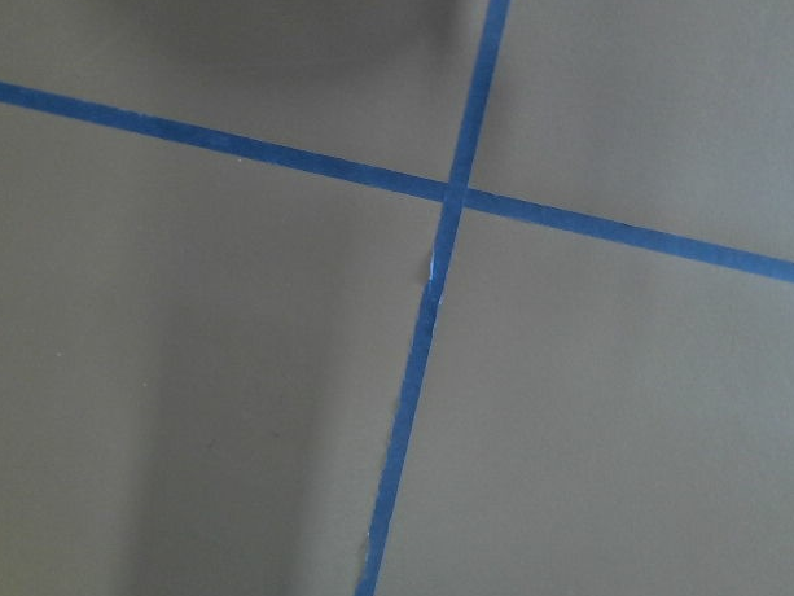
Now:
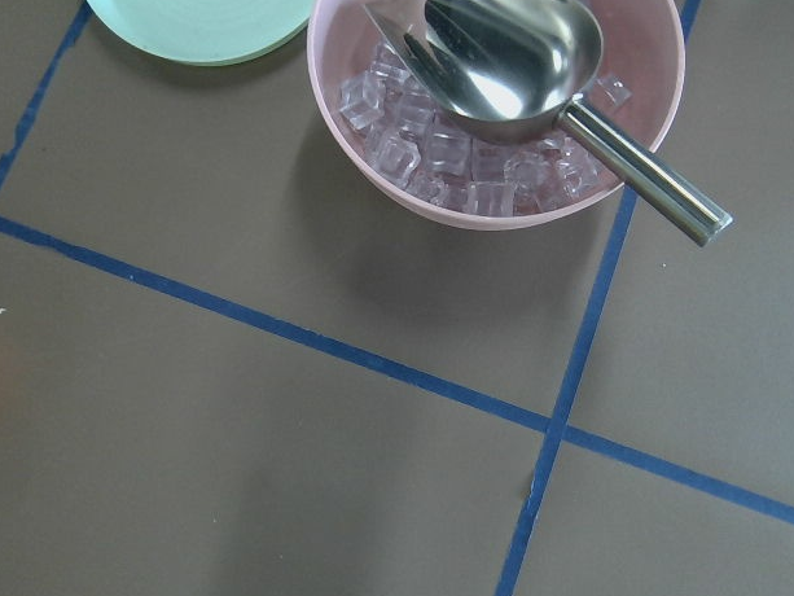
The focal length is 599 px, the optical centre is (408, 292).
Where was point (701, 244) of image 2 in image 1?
out of view
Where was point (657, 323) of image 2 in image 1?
[575, 43]
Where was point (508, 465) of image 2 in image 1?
[400, 246]
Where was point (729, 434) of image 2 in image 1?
[672, 174]
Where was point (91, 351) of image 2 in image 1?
out of view
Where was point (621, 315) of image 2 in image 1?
[527, 38]
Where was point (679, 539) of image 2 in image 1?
[613, 306]
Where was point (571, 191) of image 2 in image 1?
out of view
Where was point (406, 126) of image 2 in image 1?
out of view
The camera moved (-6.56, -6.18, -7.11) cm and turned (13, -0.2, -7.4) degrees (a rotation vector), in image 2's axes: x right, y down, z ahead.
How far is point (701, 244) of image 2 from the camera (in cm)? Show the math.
In image 1: out of view, so can't triangulate
Depth by eye ≈ 27.6 cm
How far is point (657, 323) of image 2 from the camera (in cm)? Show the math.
In image 1: (575, 43)
Lens distortion: small
With the camera's turn undone = (575, 43) rotated by (-13, 0.2, 7.4) degrees = (588, 212)
Shift in y = 212 - 323 = -111 px
Pixels from centre = 212 - 292 = -80 px
Depth = (focal length × move down - pixels from centre × move ahead) / shift = (599 × (-6.18) - (-80) × (-7.11)) / (-111) = (-3701.82 - 568.8) / (-111) = -4270.62 / (-111) = 38.5 cm
